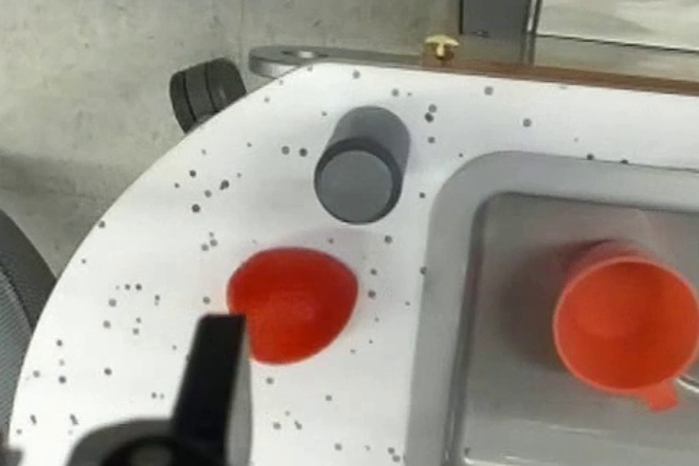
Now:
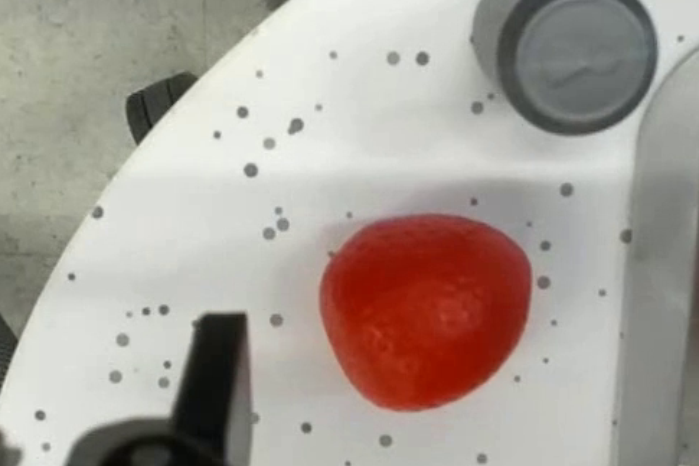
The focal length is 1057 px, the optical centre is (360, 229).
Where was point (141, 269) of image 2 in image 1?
[126, 261]
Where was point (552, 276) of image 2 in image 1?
[377, 290]
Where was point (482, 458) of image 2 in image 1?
[328, 397]
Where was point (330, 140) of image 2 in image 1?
[245, 195]
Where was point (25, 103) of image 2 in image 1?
[89, 69]
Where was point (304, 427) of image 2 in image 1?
hidden
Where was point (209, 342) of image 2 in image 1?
on the gripper
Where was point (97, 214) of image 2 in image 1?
[102, 224]
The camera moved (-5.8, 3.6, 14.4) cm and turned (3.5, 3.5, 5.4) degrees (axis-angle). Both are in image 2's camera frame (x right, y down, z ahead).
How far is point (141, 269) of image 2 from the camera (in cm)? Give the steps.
Same point in image 1: (126, 261)
Lens distortion: small
With the camera's turn undone = (126, 261) rotated by (-3.5, -3.5, -5.4) degrees = (63, 352)
Parallax in y = 352 − 269 = 83 px
Pixels from centre = 352 − 229 = 123 px
Depth = (focal length × move down − pixels from centre × move ahead) / parallax = (1057 × 3.6 − 123 × 14.4) / 83 = (3805.2 − 1771.2) / 83 = 2034 / 83 = 24.5 cm
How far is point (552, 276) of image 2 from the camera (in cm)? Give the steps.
Same point in image 1: (377, 290)
Lens distortion: small
With the camera's turn undone = (377, 290) rotated by (-3.5, -3.5, -5.4) degrees = (321, 356)
Parallax in x = 321 − 552 = -231 px
Pixels from centre = 321 − 360 = -39 px
Depth = (focal length × move right − pixels from centre × move ahead) / parallax = (1057 × (-5.8) − (-39) × 14.4) / (-231) = (-6130.6 − (-561.6)) / (-231) = -5569 / (-231) = 24.1 cm
